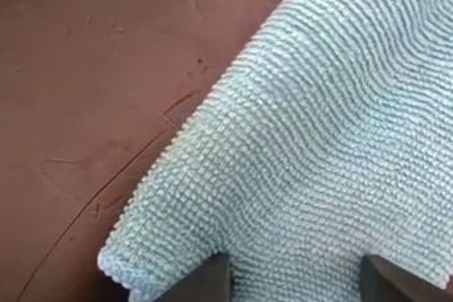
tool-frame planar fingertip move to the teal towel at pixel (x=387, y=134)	Right 2 centimetres, up 3 centimetres
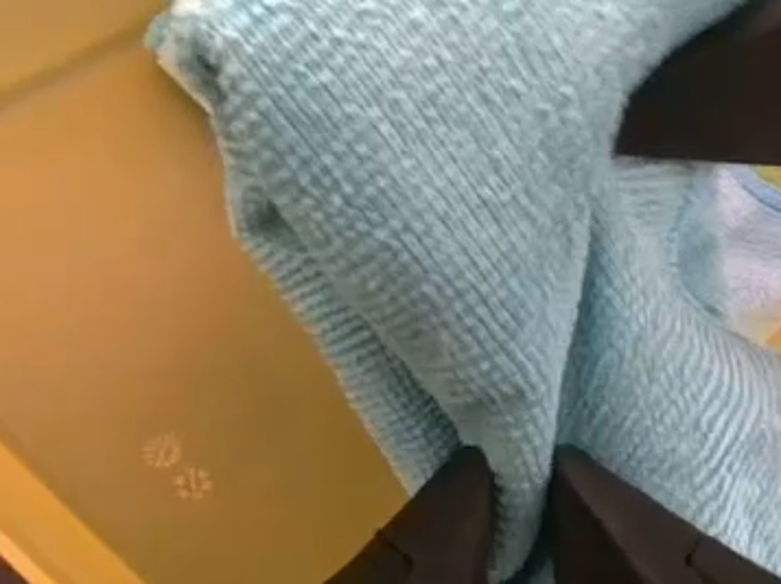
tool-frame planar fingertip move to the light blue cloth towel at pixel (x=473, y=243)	Left 1 centimetre, up 4 centimetres
